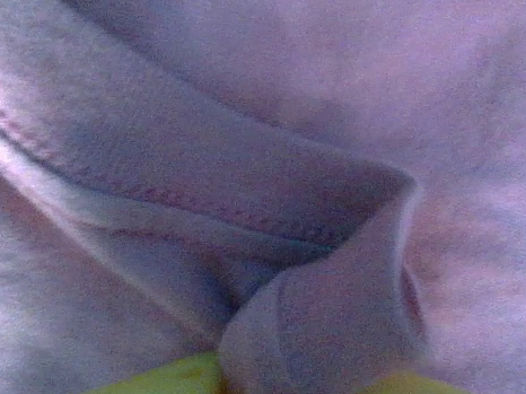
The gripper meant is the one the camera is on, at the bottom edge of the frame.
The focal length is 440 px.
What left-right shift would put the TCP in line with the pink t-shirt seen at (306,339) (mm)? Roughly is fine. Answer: 4mm to the right
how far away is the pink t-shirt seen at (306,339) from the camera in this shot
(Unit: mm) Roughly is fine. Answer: around 70mm
